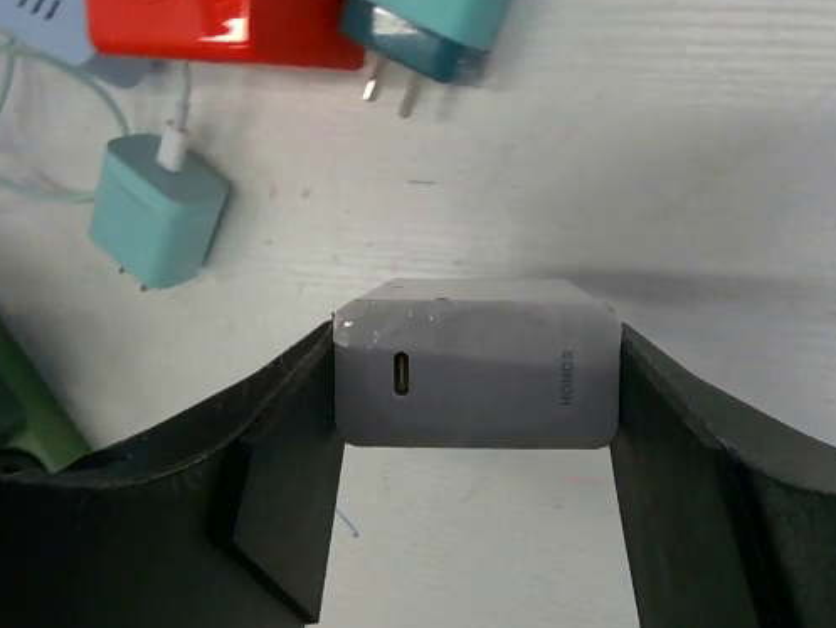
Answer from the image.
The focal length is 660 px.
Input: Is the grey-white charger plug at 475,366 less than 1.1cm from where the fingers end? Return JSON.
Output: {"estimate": false}
